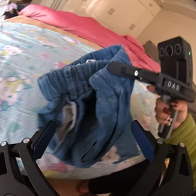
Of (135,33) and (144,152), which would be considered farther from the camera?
(135,33)

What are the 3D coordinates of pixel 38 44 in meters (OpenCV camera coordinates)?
(-0.232, -0.216, 0.268)

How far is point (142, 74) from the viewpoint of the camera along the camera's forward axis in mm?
116

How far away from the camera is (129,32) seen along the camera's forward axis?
7.367 ft

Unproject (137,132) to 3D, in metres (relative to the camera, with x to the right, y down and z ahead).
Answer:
(0.044, 0.038, 0.090)

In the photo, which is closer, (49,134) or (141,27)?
(49,134)

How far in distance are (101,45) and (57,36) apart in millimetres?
424

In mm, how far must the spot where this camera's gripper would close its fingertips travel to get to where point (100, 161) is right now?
122

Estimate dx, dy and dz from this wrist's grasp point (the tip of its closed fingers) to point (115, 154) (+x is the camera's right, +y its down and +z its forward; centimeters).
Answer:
(5.2, 10.7, 6.8)

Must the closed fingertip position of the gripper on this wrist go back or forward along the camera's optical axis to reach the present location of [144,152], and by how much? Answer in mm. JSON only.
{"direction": "back", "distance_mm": 63}

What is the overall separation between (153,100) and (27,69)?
755 mm

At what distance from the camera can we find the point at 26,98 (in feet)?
0.490

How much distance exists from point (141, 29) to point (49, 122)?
329.4 cm

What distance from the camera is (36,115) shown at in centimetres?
14.7

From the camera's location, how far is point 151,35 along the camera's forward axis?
6.327ft

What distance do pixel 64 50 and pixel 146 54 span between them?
1.845 metres

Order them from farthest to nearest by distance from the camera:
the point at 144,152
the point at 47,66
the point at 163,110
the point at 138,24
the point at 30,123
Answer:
the point at 138,24 > the point at 47,66 > the point at 163,110 > the point at 30,123 > the point at 144,152

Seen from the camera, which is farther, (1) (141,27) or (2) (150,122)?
(1) (141,27)

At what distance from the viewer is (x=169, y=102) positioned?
0.148 metres

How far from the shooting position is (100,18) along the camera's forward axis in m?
1.857

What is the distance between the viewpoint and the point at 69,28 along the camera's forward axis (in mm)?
538

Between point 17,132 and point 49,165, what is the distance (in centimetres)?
8.3

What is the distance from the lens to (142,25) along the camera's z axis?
1964mm

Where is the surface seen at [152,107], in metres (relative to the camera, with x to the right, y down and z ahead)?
(0.346, 0.063, 0.511)

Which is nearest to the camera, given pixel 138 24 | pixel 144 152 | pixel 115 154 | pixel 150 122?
pixel 144 152

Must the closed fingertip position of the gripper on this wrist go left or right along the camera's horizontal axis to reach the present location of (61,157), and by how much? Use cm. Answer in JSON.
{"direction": "left", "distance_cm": 5.2}

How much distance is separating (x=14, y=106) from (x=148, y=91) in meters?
0.769
